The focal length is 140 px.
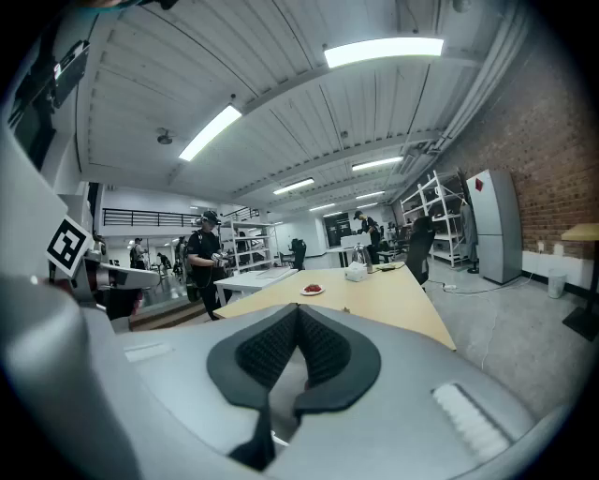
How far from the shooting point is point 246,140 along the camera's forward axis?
202.8 cm

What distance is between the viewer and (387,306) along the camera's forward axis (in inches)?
18.52

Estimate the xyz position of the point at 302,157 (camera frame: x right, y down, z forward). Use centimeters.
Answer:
(4.8, -168.6, 288.6)

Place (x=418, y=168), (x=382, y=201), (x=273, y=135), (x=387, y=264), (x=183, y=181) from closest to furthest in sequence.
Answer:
(x=387, y=264) < (x=273, y=135) < (x=183, y=181) < (x=418, y=168) < (x=382, y=201)

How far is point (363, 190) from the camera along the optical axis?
4889 mm

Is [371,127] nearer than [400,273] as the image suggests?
No

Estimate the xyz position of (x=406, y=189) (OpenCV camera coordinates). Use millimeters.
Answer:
(3781, -1594, 4218)

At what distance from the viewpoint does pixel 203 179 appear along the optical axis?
9.297 feet

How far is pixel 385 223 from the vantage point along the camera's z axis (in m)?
4.77

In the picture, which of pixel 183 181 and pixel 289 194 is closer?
pixel 183 181

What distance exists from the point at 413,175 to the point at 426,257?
13.457 ft

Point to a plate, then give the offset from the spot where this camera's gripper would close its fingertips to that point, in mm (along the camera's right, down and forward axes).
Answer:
(312, 291), offset (75, 282, 695)

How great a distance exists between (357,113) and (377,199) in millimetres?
3638

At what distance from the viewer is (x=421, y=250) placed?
50.86 inches

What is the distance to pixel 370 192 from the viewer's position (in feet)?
15.84

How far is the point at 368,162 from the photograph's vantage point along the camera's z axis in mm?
2776

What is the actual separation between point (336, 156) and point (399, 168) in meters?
2.39

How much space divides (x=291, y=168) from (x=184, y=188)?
265.9cm
